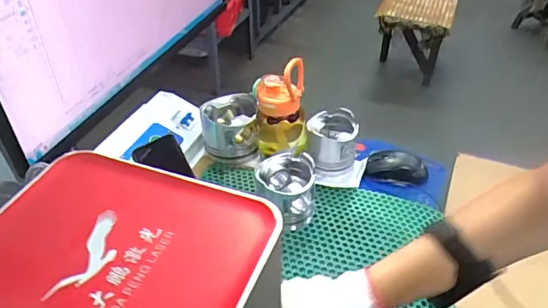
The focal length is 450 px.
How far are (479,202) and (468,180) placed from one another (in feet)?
4.360

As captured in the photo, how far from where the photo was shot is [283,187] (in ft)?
2.405

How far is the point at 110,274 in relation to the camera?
17.3 centimetres

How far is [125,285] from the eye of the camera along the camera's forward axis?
16.9 cm

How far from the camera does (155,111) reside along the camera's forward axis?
974 mm

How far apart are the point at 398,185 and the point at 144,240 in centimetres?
68.1

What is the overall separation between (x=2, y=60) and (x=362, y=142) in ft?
2.210

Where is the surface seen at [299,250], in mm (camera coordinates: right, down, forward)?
(39, 147, 685)

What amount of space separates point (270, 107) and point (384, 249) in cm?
30.0

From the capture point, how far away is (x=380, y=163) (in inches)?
32.71

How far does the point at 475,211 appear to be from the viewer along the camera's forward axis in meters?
0.421

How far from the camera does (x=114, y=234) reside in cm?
18.8

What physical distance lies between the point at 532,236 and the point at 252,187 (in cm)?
49.0

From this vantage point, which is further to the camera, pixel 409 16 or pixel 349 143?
pixel 409 16

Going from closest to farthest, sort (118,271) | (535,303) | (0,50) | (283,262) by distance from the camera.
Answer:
(118,271) < (0,50) < (283,262) < (535,303)

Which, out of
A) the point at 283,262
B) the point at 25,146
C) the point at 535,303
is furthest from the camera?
the point at 535,303

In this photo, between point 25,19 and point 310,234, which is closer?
point 25,19

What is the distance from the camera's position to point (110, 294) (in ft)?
0.546

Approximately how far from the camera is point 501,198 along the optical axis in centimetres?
41.2

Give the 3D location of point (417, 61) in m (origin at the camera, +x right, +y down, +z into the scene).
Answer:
(0.782, -0.507, 2.452)

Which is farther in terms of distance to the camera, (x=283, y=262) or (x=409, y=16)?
(x=409, y=16)

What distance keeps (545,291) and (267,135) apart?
0.543 m

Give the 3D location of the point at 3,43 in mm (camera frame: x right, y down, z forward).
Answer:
(-250, -102, 413)
